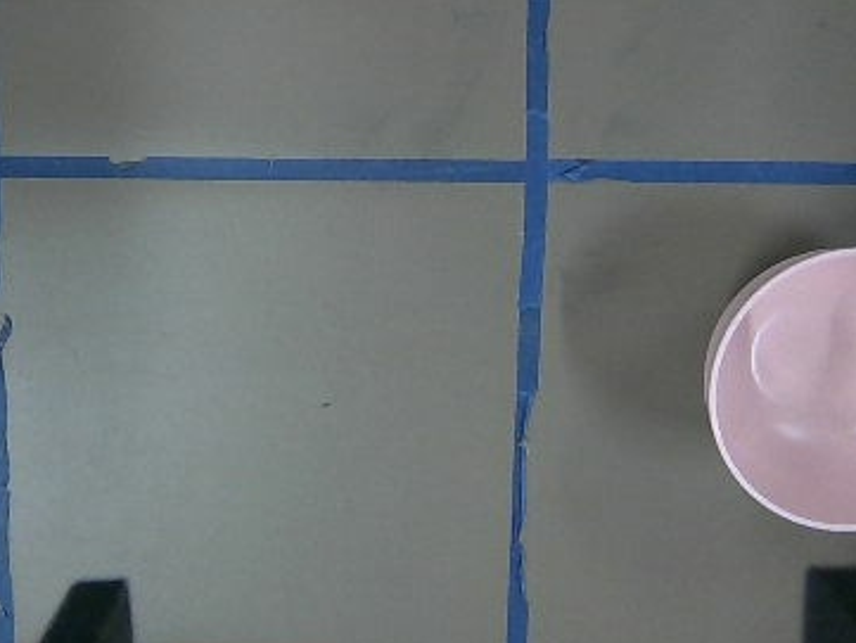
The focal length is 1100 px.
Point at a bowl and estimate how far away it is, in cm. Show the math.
Location: (852, 359)
Edge pixels: (852, 250), (852, 530)
Apparent size = 530 − 250 = 280 px
Physical size ≈ 11.9 cm
Distance from the camera = focal length × physical size ÷ apparent size = 1100 × 11.9 ÷ 280 = 46.8 cm
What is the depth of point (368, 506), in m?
0.512
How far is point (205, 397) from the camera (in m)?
0.505
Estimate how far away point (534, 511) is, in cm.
51.3
